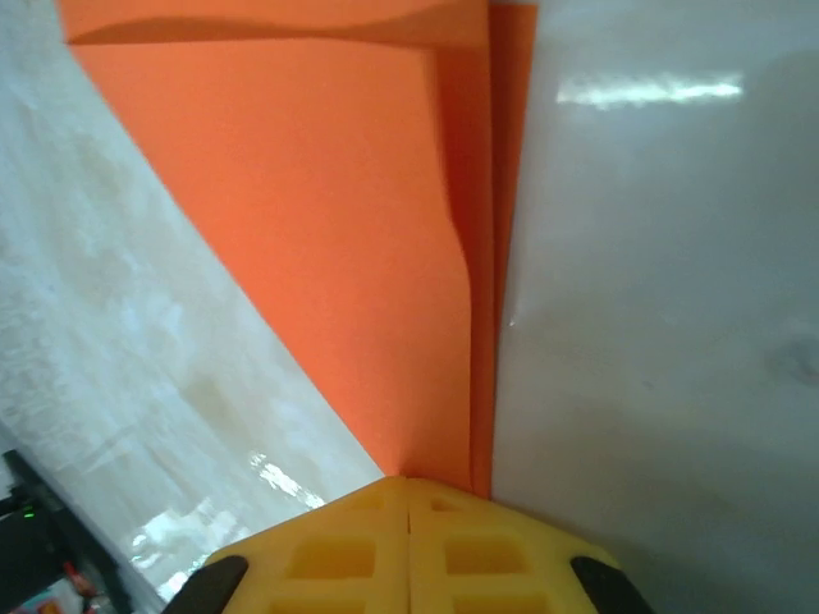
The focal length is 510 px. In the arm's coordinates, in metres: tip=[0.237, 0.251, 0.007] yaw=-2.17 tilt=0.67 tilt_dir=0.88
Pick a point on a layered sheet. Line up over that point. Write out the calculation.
Layered sheet: pixel (333, 230)
Going straight down, the gripper lands at: (413, 502)
Offset right in the image ≈ -0.011 m
Offset up in the image ≈ 0.050 m
Image right, in the arm's axes = (cos(yaw), sin(yaw)) = (cos(-2.17), sin(-2.17)) = (-0.564, -0.826)
Image up, in the arm's axes = (-sin(yaw), cos(yaw)) = (0.826, -0.564)
Move = offset right * image right + offset up * image up = -0.011 * (-0.564, -0.826) + 0.050 * (0.826, -0.564) = (0.048, -0.019) m
New position = tip + move = (0.237, 0.251) + (0.048, -0.019) = (0.285, 0.232) m
Length of the move = sqrt(0.048^2 + (-0.019)^2) = 0.052 m
Lined up before the move (within 0.02 m)? 0.052 >= 0.02, so no
